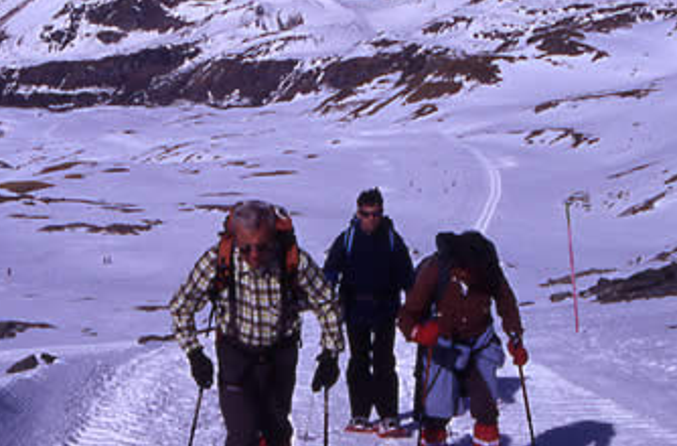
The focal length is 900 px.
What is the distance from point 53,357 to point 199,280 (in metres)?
8.81

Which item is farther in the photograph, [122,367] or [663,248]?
[663,248]

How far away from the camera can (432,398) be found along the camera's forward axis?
587cm

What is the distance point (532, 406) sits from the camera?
30.3 feet

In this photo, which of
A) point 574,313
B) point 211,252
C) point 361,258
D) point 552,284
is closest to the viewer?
point 211,252

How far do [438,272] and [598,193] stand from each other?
42897 mm

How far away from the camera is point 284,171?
67.9 meters

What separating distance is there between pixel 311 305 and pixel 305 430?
3.29m

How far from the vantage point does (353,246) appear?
7796 millimetres

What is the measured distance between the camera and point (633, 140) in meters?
62.8

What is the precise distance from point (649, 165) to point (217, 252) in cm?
4781

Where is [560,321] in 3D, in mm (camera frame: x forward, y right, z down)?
(17155, 4128, 1848)

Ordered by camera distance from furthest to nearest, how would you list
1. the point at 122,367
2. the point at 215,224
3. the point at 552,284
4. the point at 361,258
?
the point at 215,224 → the point at 552,284 → the point at 122,367 → the point at 361,258

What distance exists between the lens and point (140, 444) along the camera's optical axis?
25.1ft

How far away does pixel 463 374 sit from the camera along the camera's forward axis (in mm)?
5840

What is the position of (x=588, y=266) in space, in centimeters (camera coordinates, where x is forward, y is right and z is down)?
(2823, 763, 135)

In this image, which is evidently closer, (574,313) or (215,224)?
(574,313)

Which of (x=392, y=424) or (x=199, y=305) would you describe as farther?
(x=392, y=424)

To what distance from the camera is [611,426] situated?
8222 millimetres

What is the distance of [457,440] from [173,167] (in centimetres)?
7074

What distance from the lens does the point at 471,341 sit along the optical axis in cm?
579

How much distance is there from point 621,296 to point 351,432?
38.6 ft

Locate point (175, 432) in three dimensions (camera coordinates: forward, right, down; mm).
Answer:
(8180, -1509, 1941)
